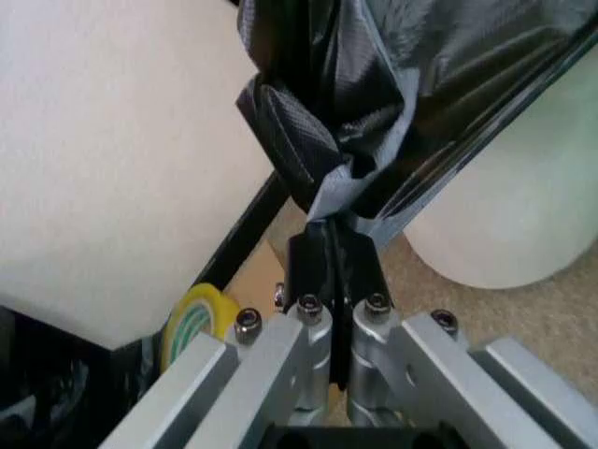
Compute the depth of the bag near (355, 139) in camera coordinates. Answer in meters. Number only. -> 0.115
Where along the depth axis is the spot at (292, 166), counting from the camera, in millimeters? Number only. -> 121
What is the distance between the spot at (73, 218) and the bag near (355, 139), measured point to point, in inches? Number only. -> 16.1
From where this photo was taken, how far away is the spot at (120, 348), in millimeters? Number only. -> 486
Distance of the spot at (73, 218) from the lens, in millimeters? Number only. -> 382
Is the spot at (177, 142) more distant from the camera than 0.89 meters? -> no
